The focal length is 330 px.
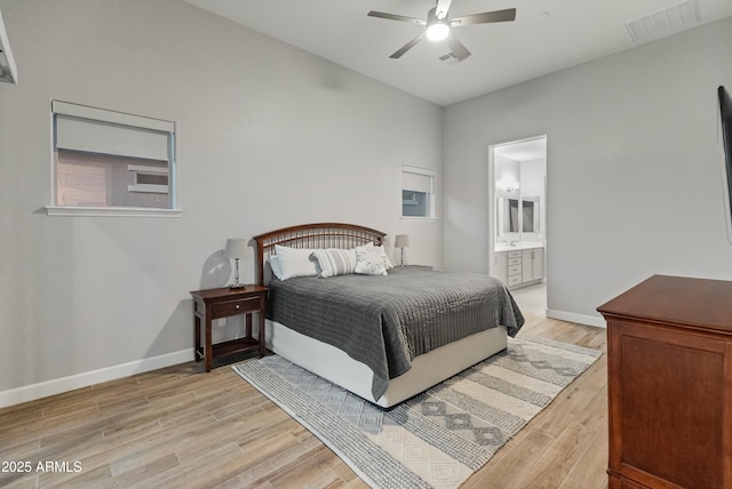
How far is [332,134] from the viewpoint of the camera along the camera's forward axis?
427cm

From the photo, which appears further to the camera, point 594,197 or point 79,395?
point 594,197

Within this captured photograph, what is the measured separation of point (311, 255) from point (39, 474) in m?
2.46

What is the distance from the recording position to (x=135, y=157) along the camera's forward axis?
291 cm

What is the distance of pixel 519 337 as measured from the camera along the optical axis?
376cm

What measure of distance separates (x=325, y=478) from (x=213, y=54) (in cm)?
366

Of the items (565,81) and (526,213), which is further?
(526,213)

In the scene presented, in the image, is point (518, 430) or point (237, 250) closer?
point (518, 430)

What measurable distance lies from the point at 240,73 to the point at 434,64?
2369 millimetres

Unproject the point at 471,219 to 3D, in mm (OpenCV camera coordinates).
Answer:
(1754, -408, 5527)

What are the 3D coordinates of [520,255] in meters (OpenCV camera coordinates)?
(3.12, 0.22, 6.71)

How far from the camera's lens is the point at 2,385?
2.34 m

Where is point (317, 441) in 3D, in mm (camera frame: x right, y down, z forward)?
(-284, 1154, 1950)

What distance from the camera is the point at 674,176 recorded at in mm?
3613

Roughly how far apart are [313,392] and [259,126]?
8.97 ft

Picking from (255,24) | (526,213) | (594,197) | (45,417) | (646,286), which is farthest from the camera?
(526,213)

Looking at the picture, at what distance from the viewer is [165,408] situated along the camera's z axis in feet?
7.61

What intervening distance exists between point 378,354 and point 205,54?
320 cm

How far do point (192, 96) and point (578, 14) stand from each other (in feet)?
12.4

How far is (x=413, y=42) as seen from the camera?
3014 mm

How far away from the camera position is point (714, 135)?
340cm

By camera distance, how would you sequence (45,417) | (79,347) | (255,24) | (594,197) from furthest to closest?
(594,197), (255,24), (79,347), (45,417)

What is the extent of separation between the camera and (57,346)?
99.7 inches
